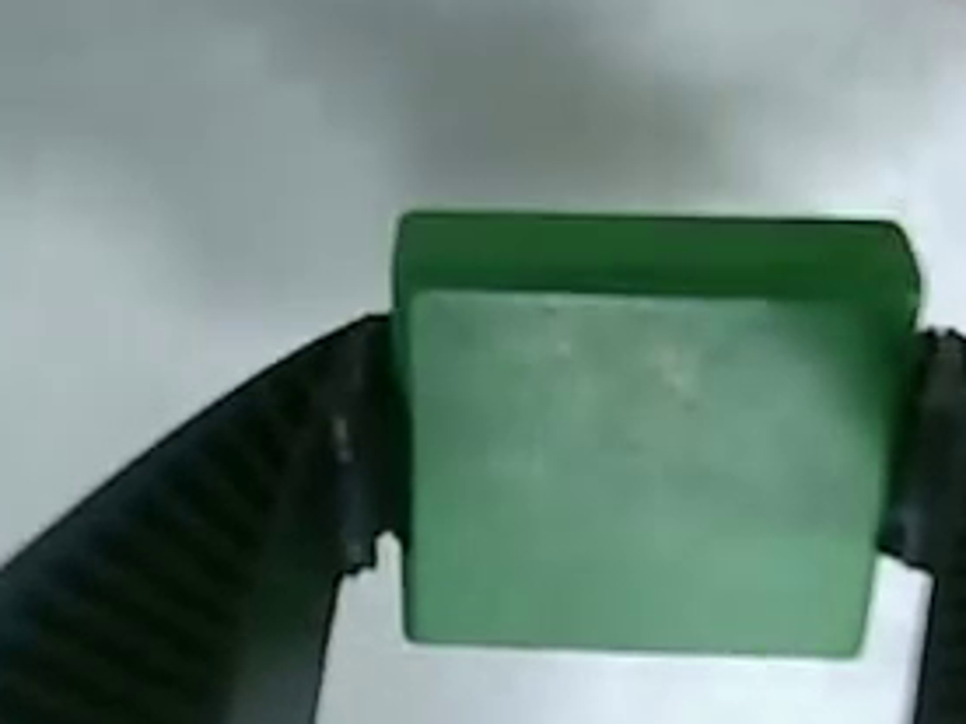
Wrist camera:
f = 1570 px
**Question:** Tell me how wide the green square is. In cm, please. Round it. Say it as you would aloud.
**Answer:** four centimetres

